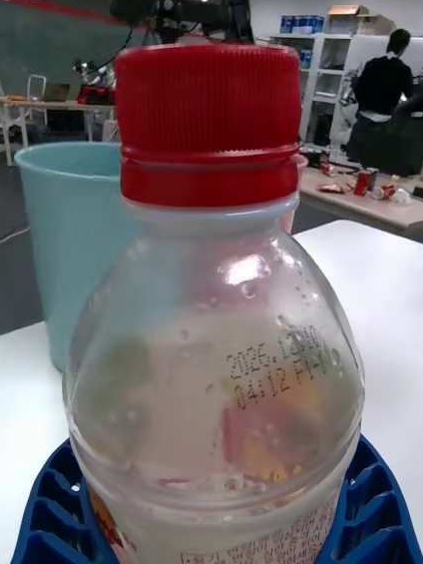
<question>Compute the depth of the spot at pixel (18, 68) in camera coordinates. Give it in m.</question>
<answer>5.957</answer>
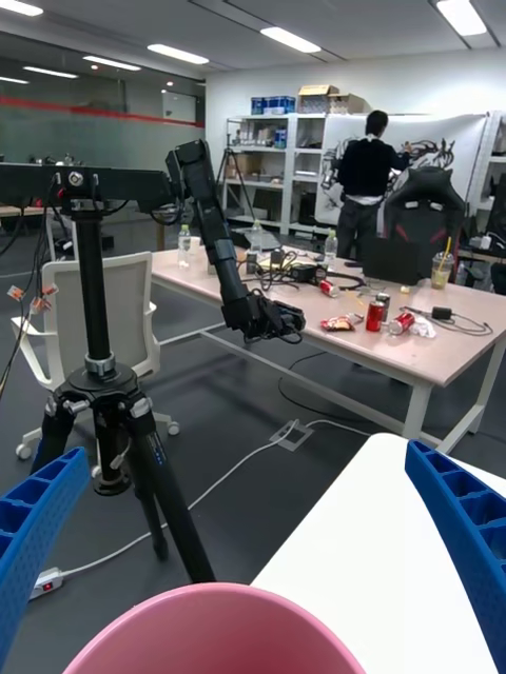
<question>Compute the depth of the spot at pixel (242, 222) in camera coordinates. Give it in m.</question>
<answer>8.003</answer>
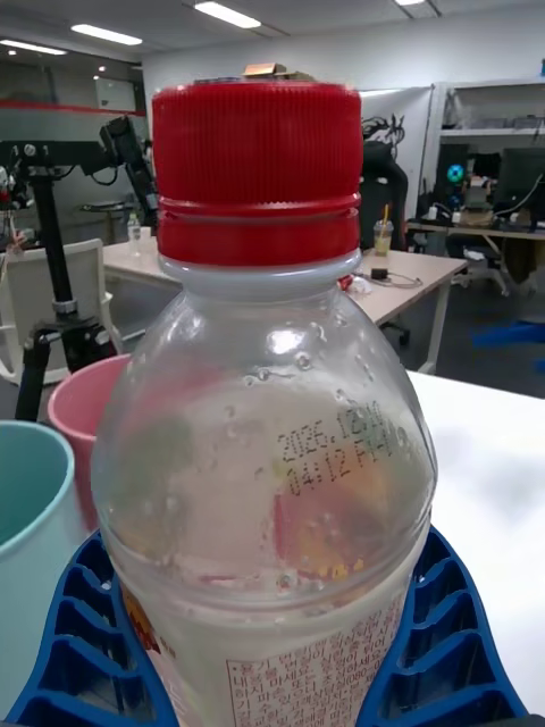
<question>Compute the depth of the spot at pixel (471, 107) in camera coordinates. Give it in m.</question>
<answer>5.607</answer>
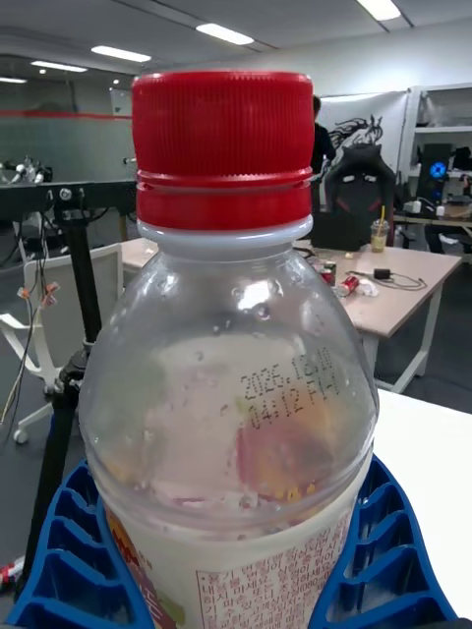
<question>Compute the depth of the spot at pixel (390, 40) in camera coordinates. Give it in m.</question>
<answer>5.548</answer>
